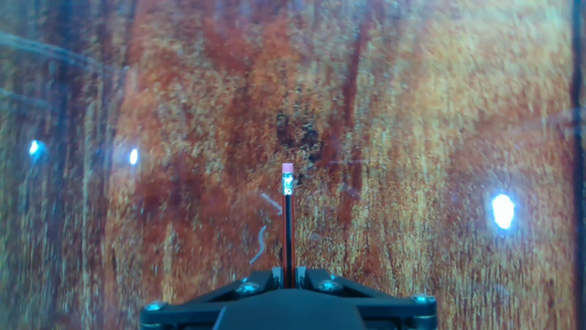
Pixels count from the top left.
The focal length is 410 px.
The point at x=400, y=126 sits 31 cm from the camera.
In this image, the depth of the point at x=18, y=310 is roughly 33 cm.
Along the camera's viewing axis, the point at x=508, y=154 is 30 cm out.
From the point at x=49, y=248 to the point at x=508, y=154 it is 36 cm.
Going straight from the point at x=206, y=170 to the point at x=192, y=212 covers 3 cm.
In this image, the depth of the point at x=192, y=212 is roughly 32 cm.
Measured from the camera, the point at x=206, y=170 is 32 cm away.
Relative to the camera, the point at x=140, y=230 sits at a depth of 32 cm.
